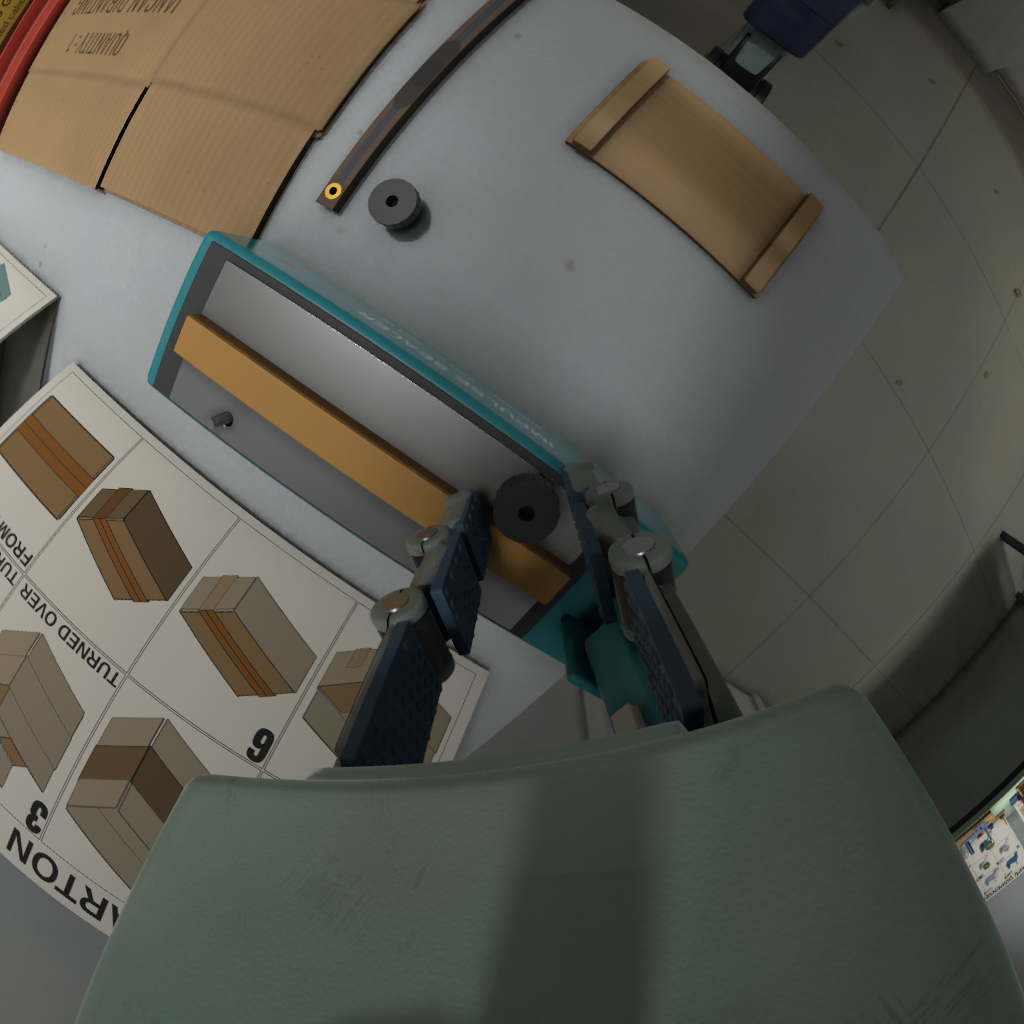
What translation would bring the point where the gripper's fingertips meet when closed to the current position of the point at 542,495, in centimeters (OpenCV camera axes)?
(0.7, -1.1, 0.7)

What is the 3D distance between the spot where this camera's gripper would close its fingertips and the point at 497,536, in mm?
35

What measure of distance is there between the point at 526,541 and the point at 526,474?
0.03 m

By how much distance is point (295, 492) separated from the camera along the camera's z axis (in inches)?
8.29

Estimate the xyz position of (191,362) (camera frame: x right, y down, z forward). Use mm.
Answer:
(-149, -70, 172)

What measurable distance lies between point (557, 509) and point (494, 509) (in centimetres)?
2.4

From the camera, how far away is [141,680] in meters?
0.20

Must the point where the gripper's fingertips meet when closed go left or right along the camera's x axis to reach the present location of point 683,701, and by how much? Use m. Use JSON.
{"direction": "right", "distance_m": 0.022}

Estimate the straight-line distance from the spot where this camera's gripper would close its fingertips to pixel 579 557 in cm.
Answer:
6.0

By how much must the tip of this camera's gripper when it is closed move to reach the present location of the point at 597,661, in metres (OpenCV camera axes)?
(0.033, 0.062, 0.026)

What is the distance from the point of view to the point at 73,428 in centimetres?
22.4

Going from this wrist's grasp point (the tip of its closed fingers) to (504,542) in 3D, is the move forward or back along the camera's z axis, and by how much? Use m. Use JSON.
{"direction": "forward", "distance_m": 0.033}

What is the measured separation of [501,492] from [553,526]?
2.5 cm

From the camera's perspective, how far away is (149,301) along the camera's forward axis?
0.747 ft

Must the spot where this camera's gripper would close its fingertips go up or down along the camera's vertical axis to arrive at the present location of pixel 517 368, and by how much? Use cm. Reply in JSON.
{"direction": "up", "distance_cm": 8.5}

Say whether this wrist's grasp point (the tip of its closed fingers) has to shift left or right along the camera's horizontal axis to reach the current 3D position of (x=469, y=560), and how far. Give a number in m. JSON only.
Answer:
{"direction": "left", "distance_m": 0.019}

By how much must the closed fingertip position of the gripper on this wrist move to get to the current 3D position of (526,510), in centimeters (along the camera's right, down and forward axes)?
(0.1, -0.6, 2.1)

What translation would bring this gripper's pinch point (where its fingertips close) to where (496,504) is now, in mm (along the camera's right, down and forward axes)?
(-11, -8, 8)

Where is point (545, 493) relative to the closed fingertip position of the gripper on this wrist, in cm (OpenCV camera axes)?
(0.8, -1.2, 0.6)

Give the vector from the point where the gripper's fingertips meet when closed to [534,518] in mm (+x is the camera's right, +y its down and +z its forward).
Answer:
(4, -2, 10)
